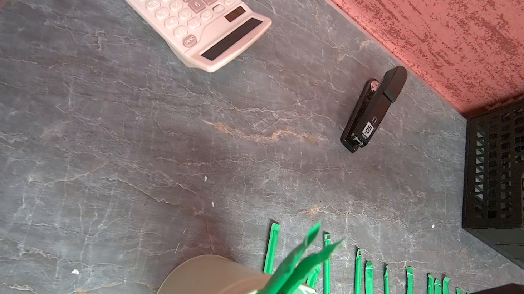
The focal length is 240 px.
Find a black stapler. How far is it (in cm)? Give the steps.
Location: (381, 92)
Edge pixels: (345, 146), (396, 66)
Apparent span = sqrt((396 - 345)^2 + (146 - 66)^2) = 95 px
Actual span: about 14.8 cm
Depth = focal length * actual span / apparent span = 240 * 14.8 / 95 = 37.4 cm
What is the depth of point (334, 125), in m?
0.39
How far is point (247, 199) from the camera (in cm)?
30.0
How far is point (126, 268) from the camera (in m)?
0.23
